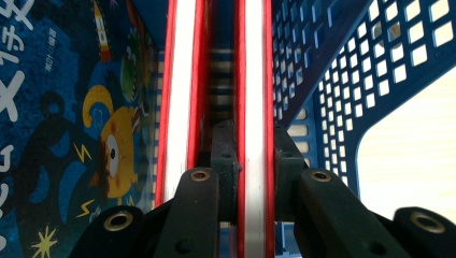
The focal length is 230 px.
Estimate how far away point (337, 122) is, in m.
0.275
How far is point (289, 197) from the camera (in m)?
0.081
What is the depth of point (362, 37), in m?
0.227
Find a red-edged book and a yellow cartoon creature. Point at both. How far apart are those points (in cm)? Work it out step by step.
Red-edged book: pixel (187, 48), depth ≈ 9.0 cm
Yellow cartoon creature: pixel (114, 177), depth ≈ 19.4 cm
Gap across the image ≈ 10.7 cm
Depth gap = 19.4 - 9.0 = 10.4 cm
Total distance = √(gap across the image² + depth gap²) = √(10.7² + 10.4²) = 14.9 cm
